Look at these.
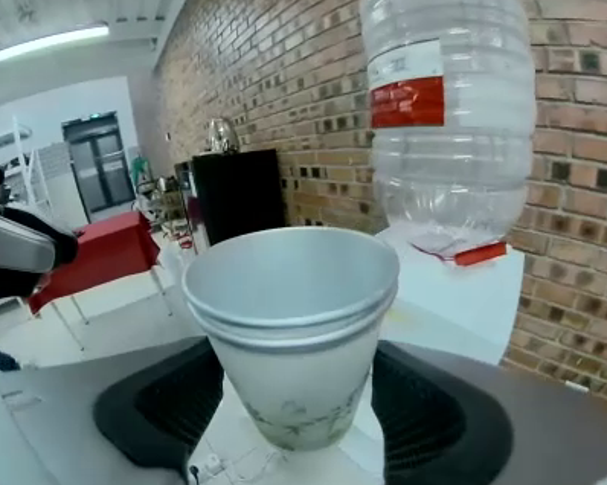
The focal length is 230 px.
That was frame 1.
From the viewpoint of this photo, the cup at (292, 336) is 0.053 m away.
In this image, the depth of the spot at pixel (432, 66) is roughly 0.194 m.
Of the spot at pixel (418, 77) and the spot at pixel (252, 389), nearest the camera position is the spot at pixel (252, 389).
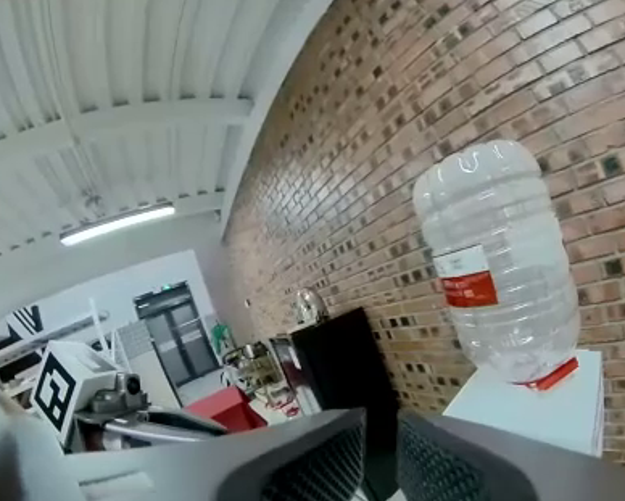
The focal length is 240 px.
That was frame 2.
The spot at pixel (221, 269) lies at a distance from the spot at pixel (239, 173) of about 2.509 m.
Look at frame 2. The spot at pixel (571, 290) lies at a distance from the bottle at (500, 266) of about 0.145 m.
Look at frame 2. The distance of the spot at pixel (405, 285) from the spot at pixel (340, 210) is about 0.494 m.
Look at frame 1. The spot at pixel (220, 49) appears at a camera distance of 1.105 m.
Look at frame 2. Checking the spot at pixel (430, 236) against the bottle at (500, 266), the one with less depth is the bottle at (500, 266).
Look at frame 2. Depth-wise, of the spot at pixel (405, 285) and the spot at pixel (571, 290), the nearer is the spot at pixel (571, 290).
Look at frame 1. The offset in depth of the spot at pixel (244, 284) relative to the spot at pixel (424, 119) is -0.132 m.
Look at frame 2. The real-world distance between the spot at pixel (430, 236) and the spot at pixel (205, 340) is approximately 7.276 m.
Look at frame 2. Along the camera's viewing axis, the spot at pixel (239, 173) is 2.422 m out.
